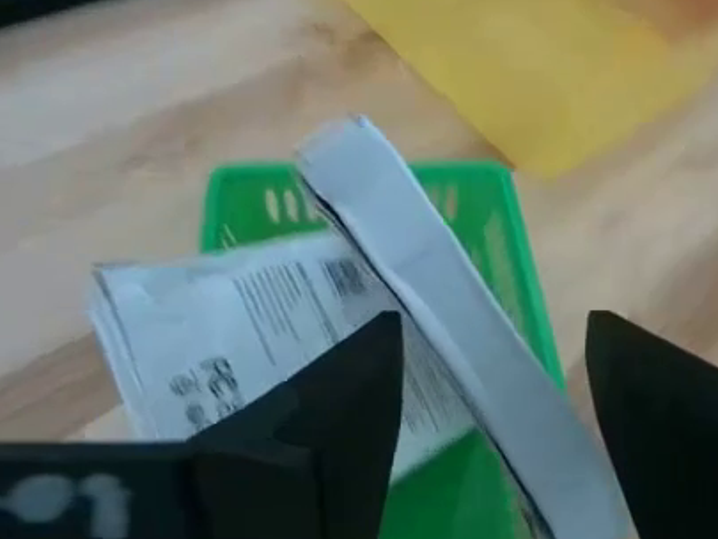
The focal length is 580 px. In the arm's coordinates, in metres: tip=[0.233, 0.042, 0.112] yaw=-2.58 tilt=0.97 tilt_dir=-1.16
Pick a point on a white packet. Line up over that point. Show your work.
White packet: at (444, 339)
Going straight down, the gripper lands at: (496, 343)
Gap right in the picture ≈ -0.011 m
Gap up in the picture ≈ 0.000 m
Picture right, in the arm's axes = (cos(yaw), sin(yaw)) = (cos(-2.58), sin(-2.58)) = (-0.846, -0.533)
Picture up, in the arm's axes = (-sin(yaw), cos(yaw)) = (0.533, -0.846)
Move = gap right × picture right + gap up × picture up = -0.011 × (-0.846, -0.533) + 0.000 × (0.533, -0.846) = (0.009, 0.006) m
Target = tip + move = (0.233, 0.042) + (0.009, 0.006) = (0.242, 0.048) m
Length of the move = √(0.009² + 0.006²) = 0.011 m
Lined up already (within 0.02 m)? 0.011 < 0.02, so yes
